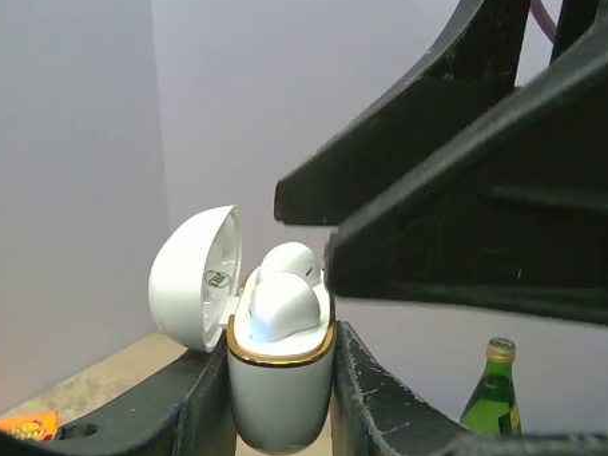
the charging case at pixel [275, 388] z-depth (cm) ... 10.0
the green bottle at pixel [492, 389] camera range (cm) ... 51.6
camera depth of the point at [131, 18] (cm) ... 80.8
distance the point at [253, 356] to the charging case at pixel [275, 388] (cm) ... 0.8
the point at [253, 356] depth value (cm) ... 10.1
